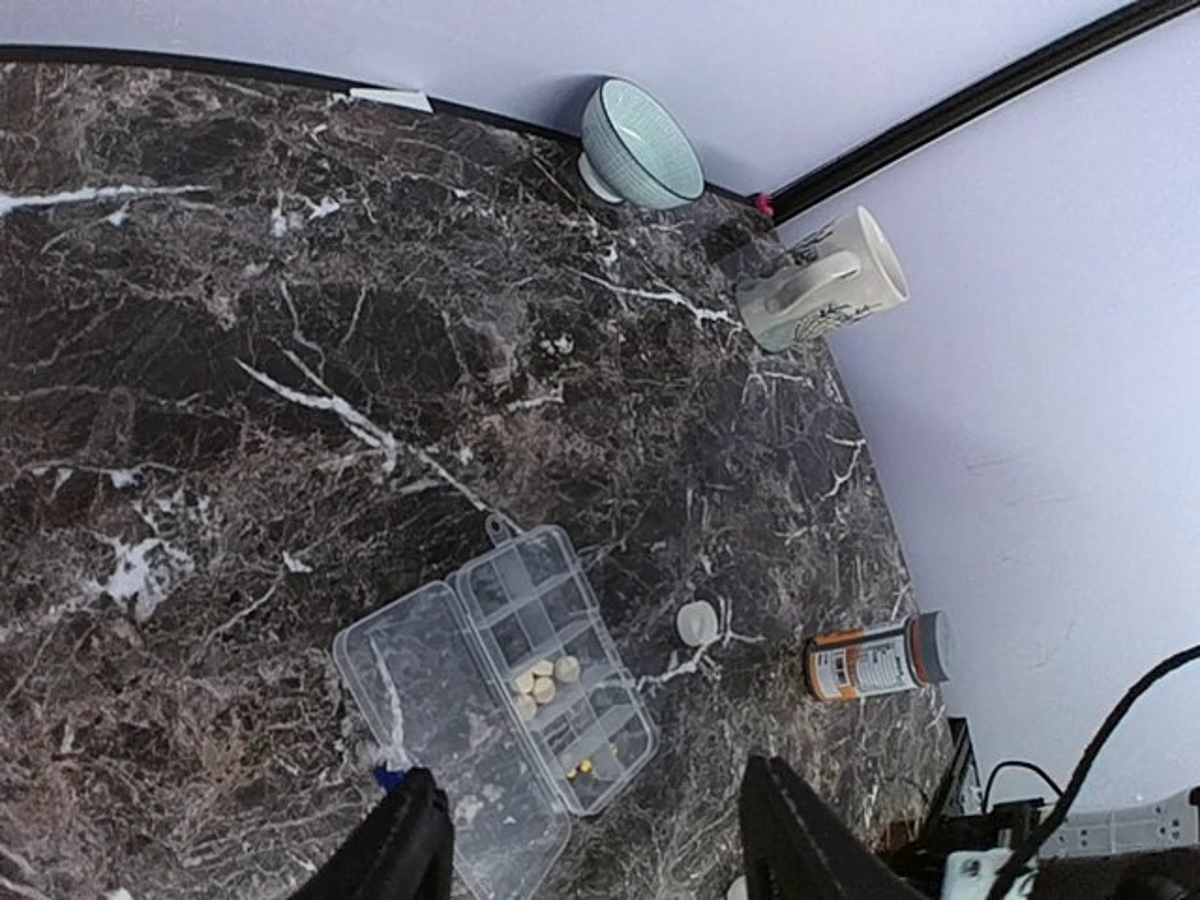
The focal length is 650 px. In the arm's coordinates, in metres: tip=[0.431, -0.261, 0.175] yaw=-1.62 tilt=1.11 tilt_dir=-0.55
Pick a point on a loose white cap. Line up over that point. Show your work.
Loose white cap: at (698, 623)
Going straight down, the gripper lands at: (286, 758)
Offset right in the image ≈ 0.230 m
Offset up in the image ≈ 0.087 m
Image right, in the arm's axes = (cos(yaw), sin(yaw)) = (cos(-1.62), sin(-1.62)) = (-0.049, -0.999)
Image up, in the arm's axes = (-sin(yaw), cos(yaw)) = (0.999, -0.049)
Move = offset right · image right + offset up · image up = 0.230 · (-0.049, -0.999) + 0.087 · (0.999, -0.049) = (0.076, -0.234) m
Goal = tip + move = (0.431, -0.261) + (0.076, -0.234) = (0.507, -0.495) m
Distance to move = √(0.076² + (-0.234)²) = 0.246 m
Lined up before moving (within 0.02 m)? 0.246 ≥ 0.02, so no
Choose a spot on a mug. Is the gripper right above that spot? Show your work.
Mug: at (827, 282)
Going straight down, the gripper lands at: (286, 758)
Offset right in the image ≈ 0.296 m
Offset up in the image ≈ 0.330 m
Image right, in the arm's axes = (cos(yaw), sin(yaw)) = (cos(-1.62), sin(-1.62)) = (-0.049, -0.999)
Image up, in the arm's axes = (-sin(yaw), cos(yaw)) = (0.999, -0.049)
Move = offset right · image right + offset up · image up = 0.296 · (-0.049, -0.999) + 0.330 · (0.999, -0.049) = (0.315, -0.312) m
Goal = tip + move = (0.431, -0.261) + (0.315, -0.312) = (0.746, -0.573) m
Distance to move = √(0.315² + (-0.312)²) = 0.443 m
Lined up (within 0.02 m)? 0.443 ≥ 0.02, so no
